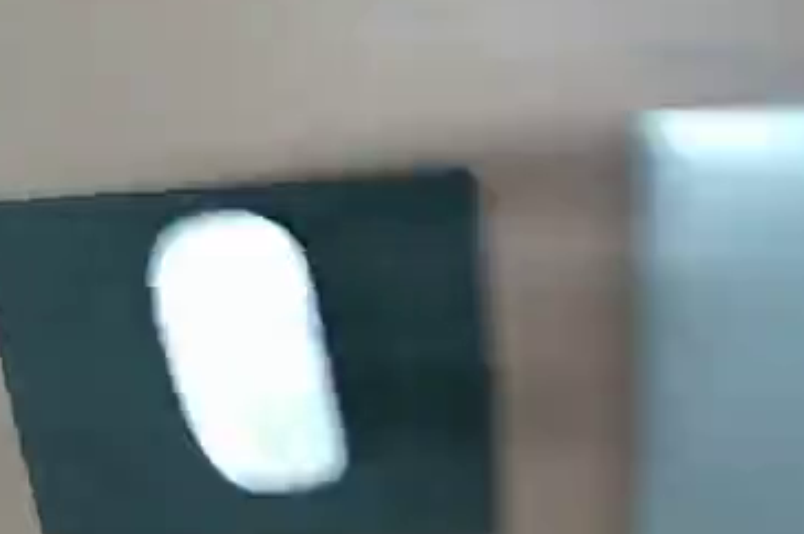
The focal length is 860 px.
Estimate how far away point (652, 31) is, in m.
0.30
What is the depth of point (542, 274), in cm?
33.1
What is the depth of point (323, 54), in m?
0.31
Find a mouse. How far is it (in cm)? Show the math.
Pixel: (230, 272)
Opposite edges: (168, 370), (323, 337)
Size in pixels = √((323 − 168)² + (370 − 337)²) = 158 px
Physical size ≈ 6.2 cm
Distance from the camera = focal length × physical size / size in pixels = 860 × 6.2 / 158 = 33.7 cm
